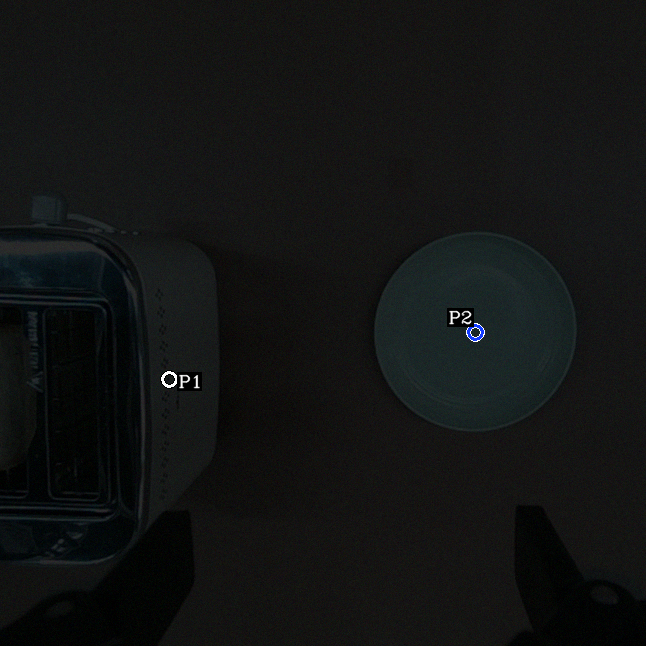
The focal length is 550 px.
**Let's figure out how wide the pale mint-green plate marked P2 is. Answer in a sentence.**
It's about 7.9 inches across.

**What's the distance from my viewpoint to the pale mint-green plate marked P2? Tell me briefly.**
Looks like 21.7 inches.

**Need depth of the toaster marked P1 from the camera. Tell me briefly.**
16.6 inches, roughly.

